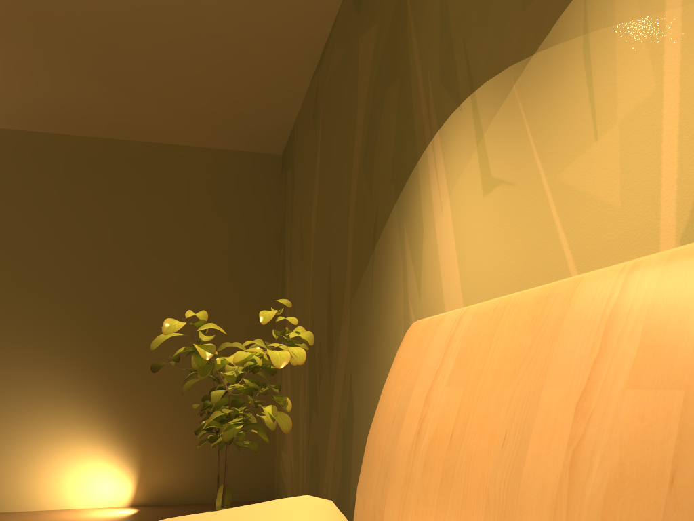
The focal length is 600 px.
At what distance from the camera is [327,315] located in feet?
8.56

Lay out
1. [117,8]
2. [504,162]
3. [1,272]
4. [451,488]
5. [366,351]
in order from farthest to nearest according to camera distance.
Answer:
[1,272]
[117,8]
[366,351]
[504,162]
[451,488]

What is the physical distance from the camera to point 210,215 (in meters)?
4.21

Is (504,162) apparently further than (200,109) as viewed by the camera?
No

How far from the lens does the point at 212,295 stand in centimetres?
410

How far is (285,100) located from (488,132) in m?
2.55

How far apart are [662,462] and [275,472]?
3.66m

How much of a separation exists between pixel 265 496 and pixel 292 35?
284cm

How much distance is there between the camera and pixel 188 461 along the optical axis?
12.7ft

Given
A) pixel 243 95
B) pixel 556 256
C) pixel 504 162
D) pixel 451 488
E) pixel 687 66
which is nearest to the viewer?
pixel 687 66

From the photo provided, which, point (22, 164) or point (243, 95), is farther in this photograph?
point (22, 164)

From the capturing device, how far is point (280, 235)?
4290mm

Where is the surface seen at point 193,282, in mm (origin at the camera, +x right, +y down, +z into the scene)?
(-1044, 150, 4089)

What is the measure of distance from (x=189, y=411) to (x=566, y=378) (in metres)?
3.56

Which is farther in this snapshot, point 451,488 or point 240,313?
point 240,313

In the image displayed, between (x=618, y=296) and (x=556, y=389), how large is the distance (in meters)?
0.13

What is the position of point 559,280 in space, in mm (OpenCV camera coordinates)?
(309, 29, 874)

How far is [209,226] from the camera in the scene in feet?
13.8

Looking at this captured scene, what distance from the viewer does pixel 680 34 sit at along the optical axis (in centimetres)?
73

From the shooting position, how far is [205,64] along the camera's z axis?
10.4 feet

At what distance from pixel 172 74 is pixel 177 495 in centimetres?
256

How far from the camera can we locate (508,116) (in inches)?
44.8

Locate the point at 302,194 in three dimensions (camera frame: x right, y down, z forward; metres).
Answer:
(-0.25, -0.38, 3.43)
